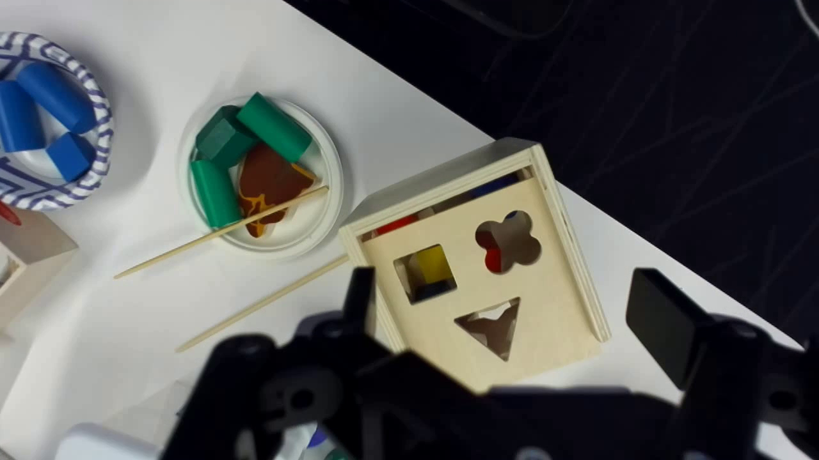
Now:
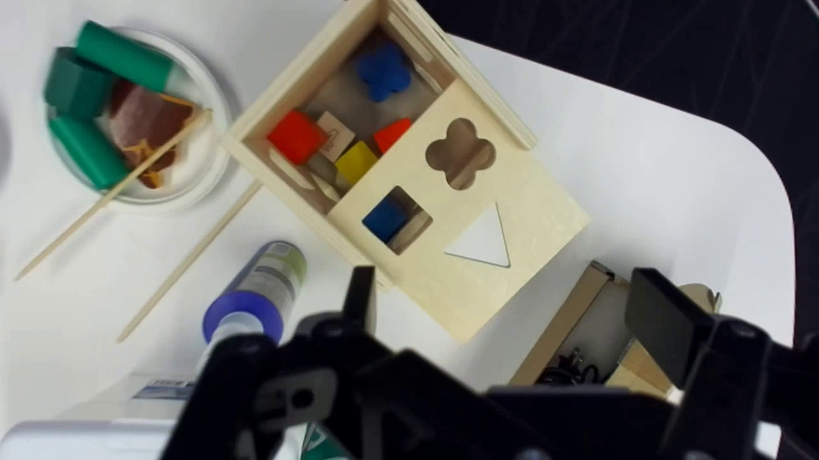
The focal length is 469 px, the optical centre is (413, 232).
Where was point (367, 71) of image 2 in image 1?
hidden
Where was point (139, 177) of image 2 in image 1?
[247, 225]
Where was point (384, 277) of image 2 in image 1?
hidden
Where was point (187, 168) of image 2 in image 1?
[289, 227]
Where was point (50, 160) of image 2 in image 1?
[177, 185]
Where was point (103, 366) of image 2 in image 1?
[159, 368]
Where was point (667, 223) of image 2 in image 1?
hidden
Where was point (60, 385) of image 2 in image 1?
[117, 372]
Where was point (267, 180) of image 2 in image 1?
hidden
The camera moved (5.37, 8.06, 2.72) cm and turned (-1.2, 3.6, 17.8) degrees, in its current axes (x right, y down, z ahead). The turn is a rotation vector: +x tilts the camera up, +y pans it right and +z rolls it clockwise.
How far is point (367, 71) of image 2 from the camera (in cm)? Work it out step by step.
In image 1: hidden, so can't triangulate
Depth ≈ 37.4 cm
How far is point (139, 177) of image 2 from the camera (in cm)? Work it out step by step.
In image 1: (247, 225)
Lens distortion: small
With the camera's turn undone = (247, 225) rotated by (1.2, -3.6, -17.8) degrees = (218, 272)
Parallax in y = 272 - 177 = 95 px
Pixels from centre = 272 - 232 = 40 px
Depth = (focal length * move down - pixels from centre * move ahead) / parallax = (469 * 8.06 - 40 * 2.72) / 95 = (3780.14 - 108.8) / 95 = 3671.34 / 95 = 38.6 cm
